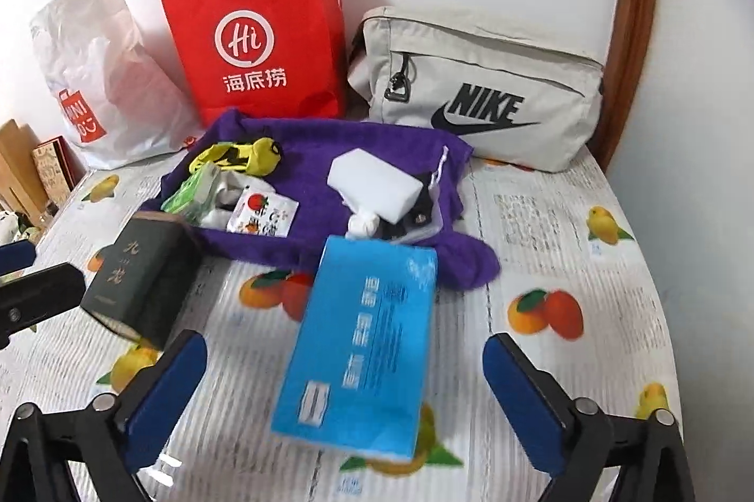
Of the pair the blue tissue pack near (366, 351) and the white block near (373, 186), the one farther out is the white block.
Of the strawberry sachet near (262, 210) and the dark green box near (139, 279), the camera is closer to the dark green box.
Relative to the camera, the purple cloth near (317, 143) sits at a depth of 43.4 cm.
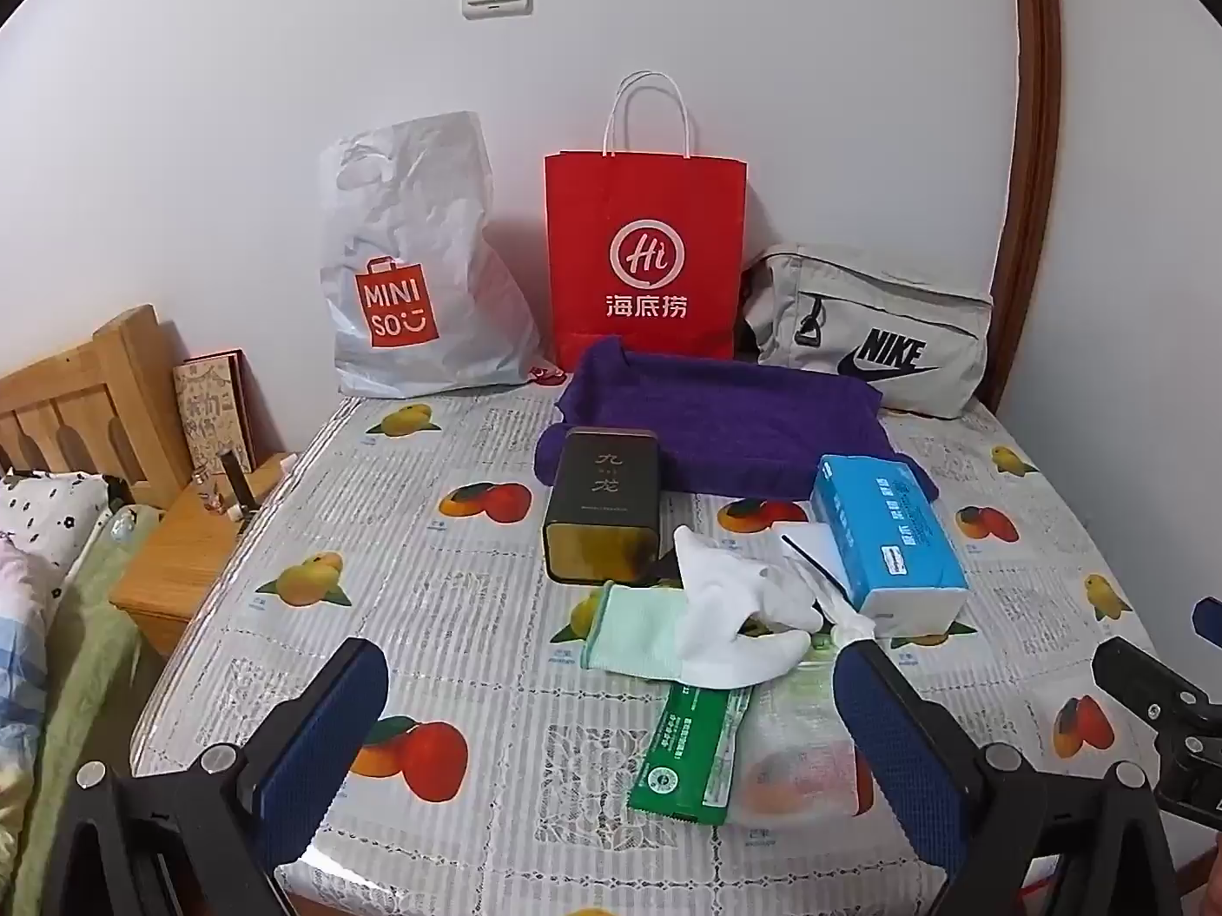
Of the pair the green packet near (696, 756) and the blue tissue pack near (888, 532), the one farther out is the blue tissue pack.
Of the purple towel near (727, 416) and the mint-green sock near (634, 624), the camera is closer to the mint-green sock.
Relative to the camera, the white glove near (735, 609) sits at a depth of 28.5 cm.
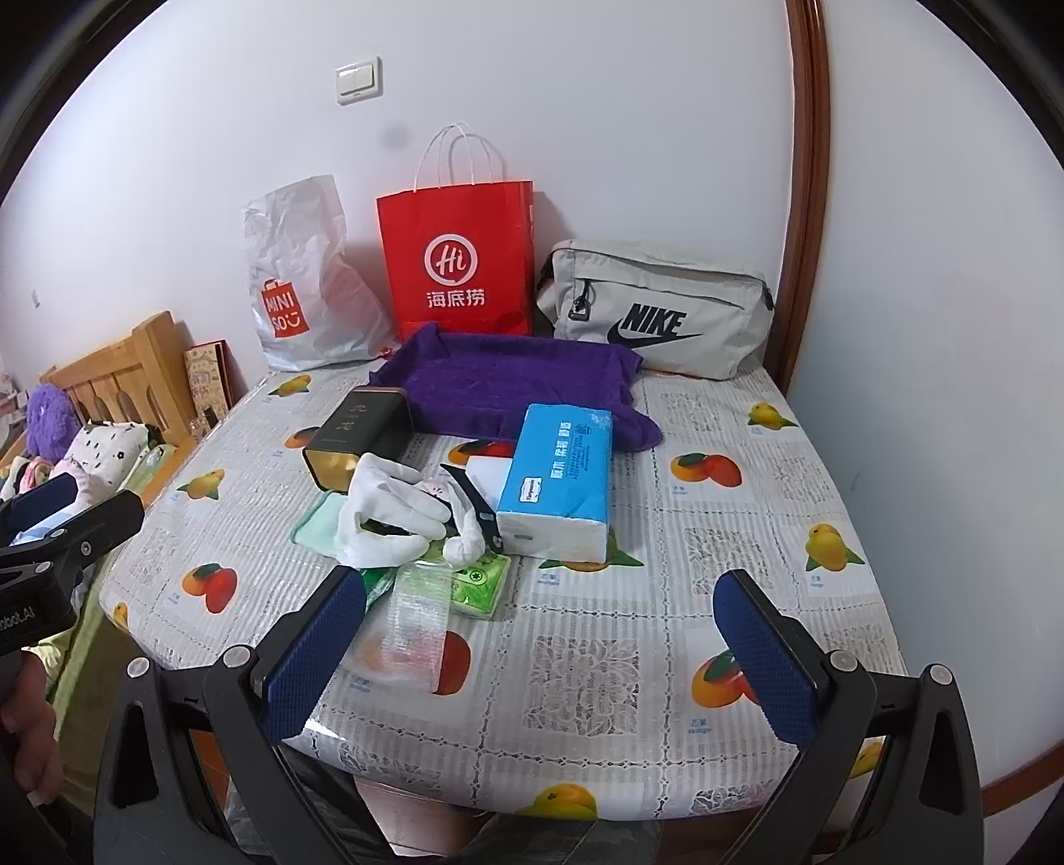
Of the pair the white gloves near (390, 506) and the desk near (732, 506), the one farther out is the desk.
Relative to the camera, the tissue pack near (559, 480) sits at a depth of 33.9 cm.
